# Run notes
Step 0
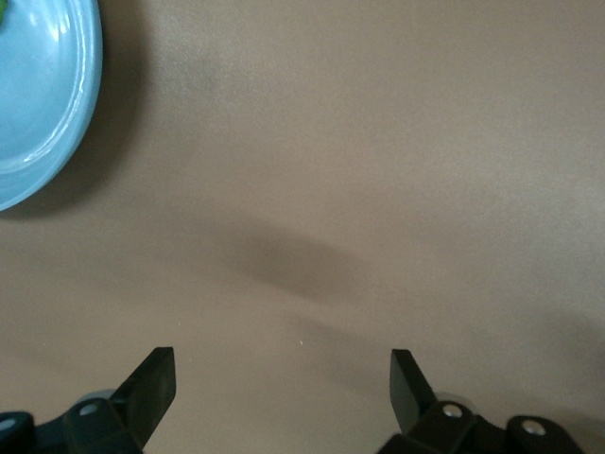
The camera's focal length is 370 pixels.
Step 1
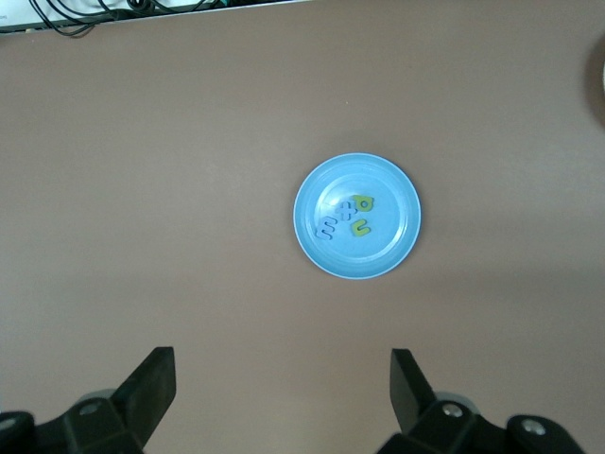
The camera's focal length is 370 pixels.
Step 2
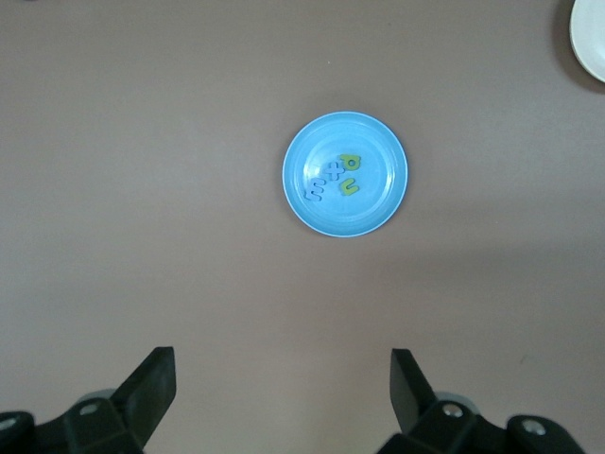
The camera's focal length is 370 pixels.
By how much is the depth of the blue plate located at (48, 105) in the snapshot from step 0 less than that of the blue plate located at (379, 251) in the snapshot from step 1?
15.4 inches.

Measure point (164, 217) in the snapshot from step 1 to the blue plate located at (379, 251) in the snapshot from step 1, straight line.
Roughly 15.2 inches.

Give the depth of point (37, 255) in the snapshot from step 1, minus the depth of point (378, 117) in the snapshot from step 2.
4.7 inches.

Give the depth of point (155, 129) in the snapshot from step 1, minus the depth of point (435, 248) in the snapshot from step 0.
17.5 inches.

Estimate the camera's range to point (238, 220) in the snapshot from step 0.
Roughly 8.5 inches.

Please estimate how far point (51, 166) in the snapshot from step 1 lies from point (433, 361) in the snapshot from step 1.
Roughly 30.7 inches.

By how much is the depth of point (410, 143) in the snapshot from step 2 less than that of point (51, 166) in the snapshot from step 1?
3.8 inches.

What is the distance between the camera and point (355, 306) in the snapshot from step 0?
Roughly 8.6 inches.

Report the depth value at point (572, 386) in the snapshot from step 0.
Roughly 8.5 inches.

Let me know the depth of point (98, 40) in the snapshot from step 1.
Roughly 25.8 inches.

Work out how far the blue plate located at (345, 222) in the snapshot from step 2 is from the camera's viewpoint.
Roughly 24.0 inches.

